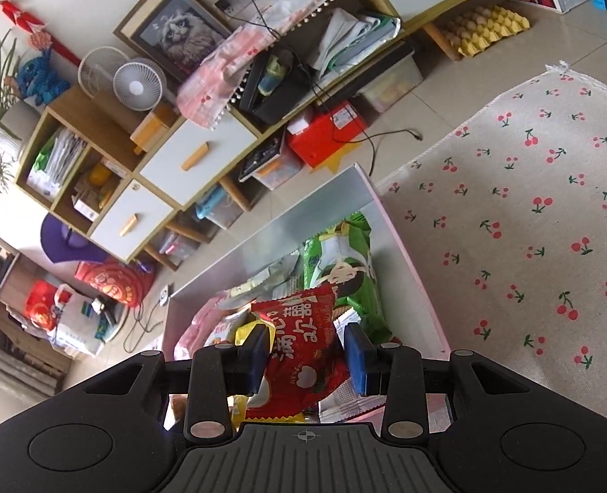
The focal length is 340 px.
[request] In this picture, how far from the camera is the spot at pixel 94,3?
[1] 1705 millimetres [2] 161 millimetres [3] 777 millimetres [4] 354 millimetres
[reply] [3] 777 millimetres
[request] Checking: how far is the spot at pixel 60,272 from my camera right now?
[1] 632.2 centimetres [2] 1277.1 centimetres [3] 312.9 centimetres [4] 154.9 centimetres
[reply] [4] 154.9 centimetres
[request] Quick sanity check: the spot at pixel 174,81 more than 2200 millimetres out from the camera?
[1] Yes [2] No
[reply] [2] No
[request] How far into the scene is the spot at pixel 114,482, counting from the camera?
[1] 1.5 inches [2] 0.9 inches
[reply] [1] 1.5 inches
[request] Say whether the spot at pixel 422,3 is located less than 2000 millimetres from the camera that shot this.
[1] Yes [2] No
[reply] [1] Yes
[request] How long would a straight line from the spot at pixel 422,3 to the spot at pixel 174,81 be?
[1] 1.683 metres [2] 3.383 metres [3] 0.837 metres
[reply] [3] 0.837 metres
